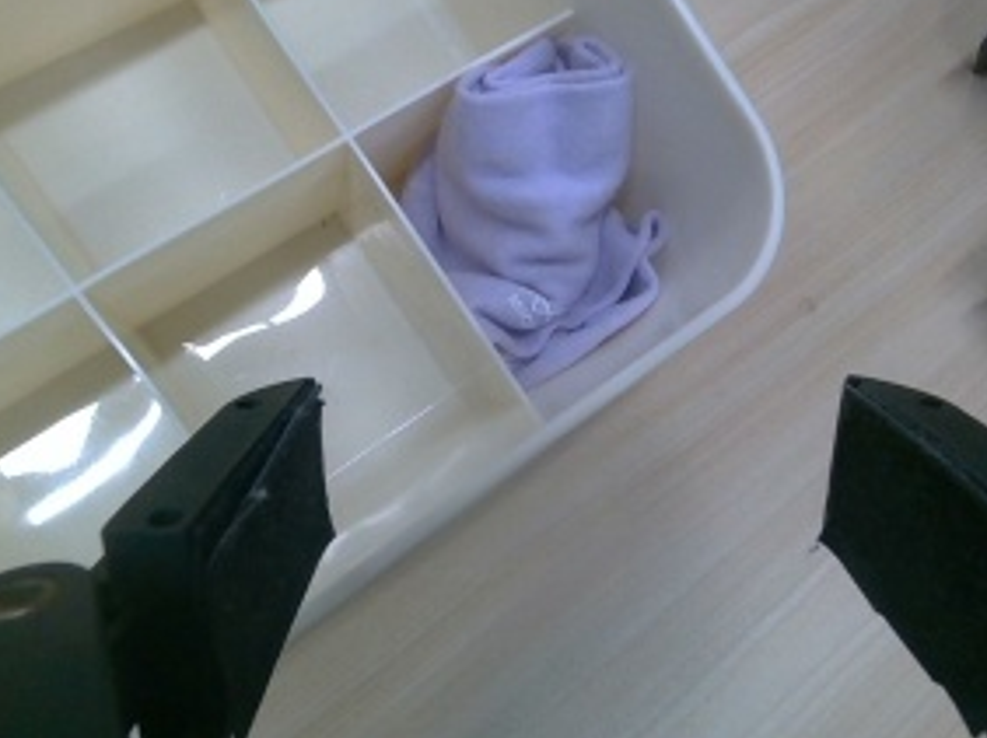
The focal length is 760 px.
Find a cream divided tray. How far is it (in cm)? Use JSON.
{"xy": [92, 145], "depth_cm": 17.9}
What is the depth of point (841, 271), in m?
0.24
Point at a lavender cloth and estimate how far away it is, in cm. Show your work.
Position in the image: (537, 246)
Endpoints: (473, 75), (632, 318)
Size in pixels = √((632 − 473)² + (318 − 75)²) = 290 px
Physical size ≈ 6.1 cm
Depth = focal length × physical size / size in pixels = 760 × 6.1 / 290 = 16.0 cm
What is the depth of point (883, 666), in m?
0.23
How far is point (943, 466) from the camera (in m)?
0.07
